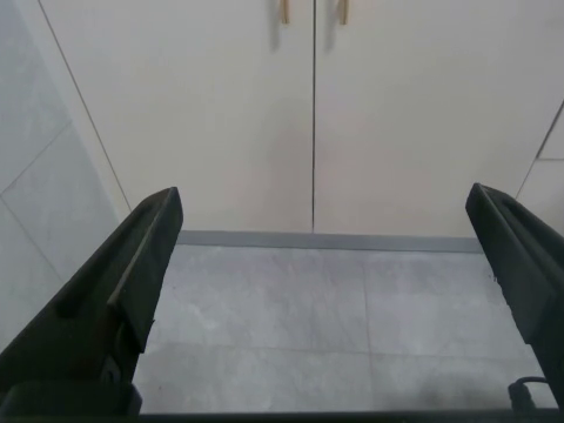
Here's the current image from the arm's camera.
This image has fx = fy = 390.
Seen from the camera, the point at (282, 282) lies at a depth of 931 mm.
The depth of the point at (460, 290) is 889 mm.
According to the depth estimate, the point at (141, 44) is 608 mm from the camera.
